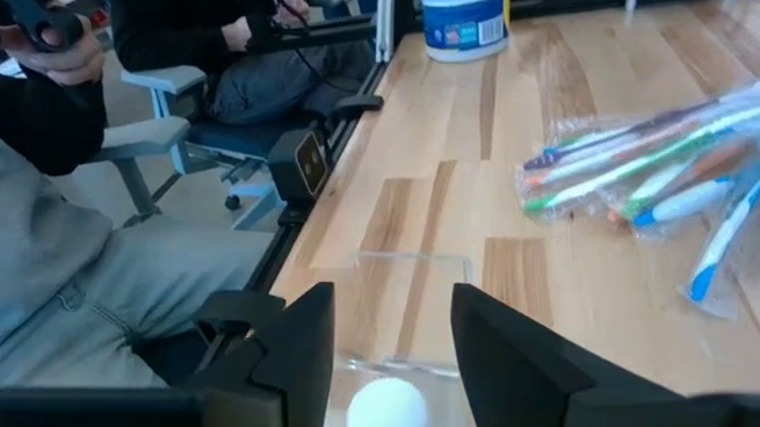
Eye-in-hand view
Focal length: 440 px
| approach-axis distance from the gripper tips to the toothbrush near (718, 246) | 12.7 centimetres |
| the toothbrush near (718, 246) side relative to gripper (left/right) | right |
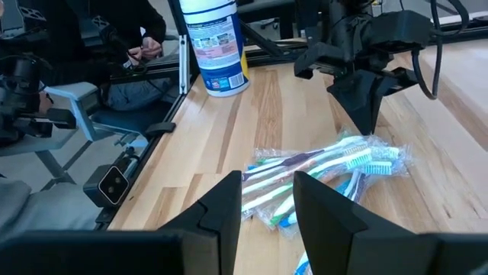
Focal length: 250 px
| approach-axis distance from the gripper tips to the toothbrush near (278, 191) | 16.5 centimetres |
| the toothbrush near (278, 191) side relative to gripper (left/right) | right |
